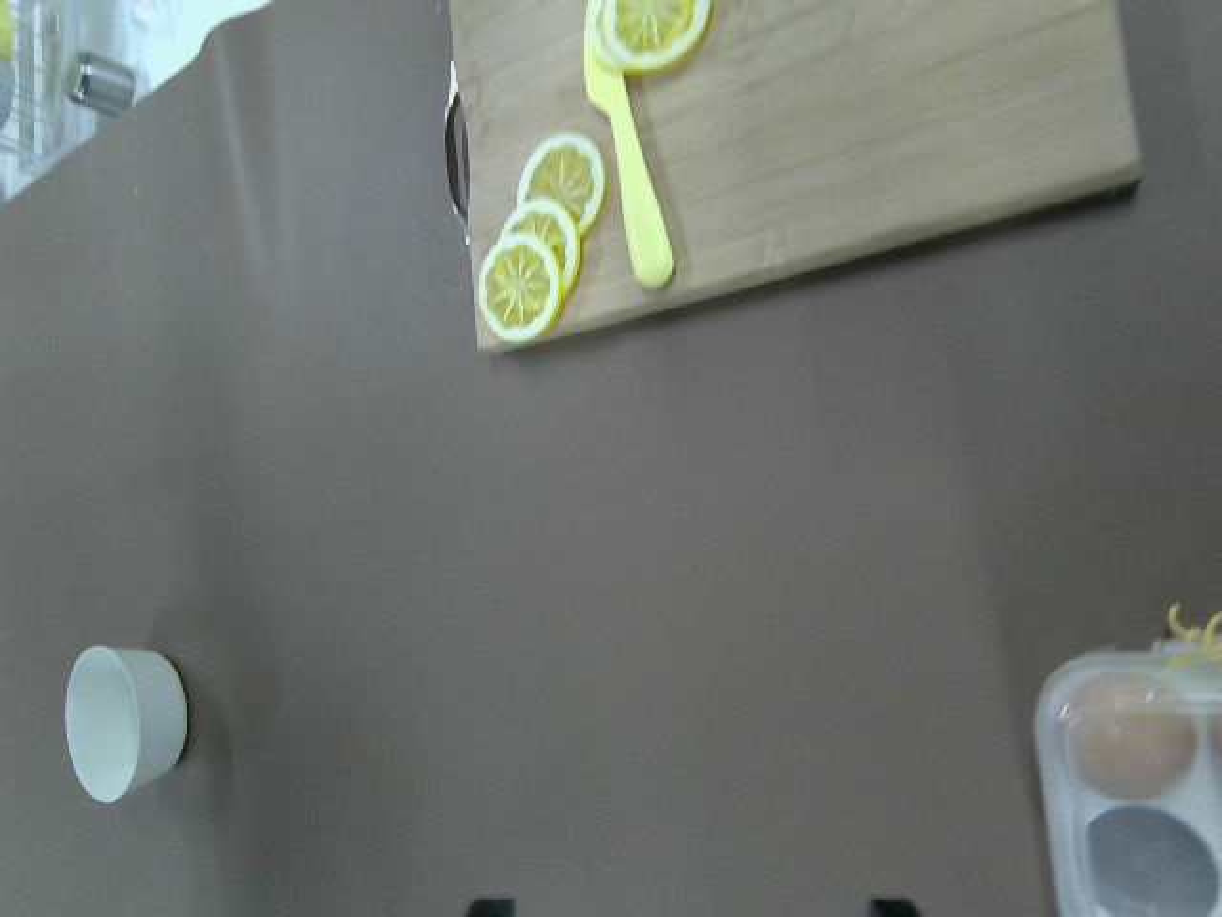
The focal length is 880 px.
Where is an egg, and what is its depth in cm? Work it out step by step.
Position in the image: (1131, 734)
Edges: (1115, 673), (1144, 798)
Apparent size = √((1144 − 1115)² + (798 − 673)²) = 128 px
Real size ≈ 4.2 cm
Distance from the camera = focal length × real size ÷ apparent size = 880 × 4.2 ÷ 128 = 28.9 cm
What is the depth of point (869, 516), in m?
0.389
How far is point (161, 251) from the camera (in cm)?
73.4
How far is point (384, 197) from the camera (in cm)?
57.6
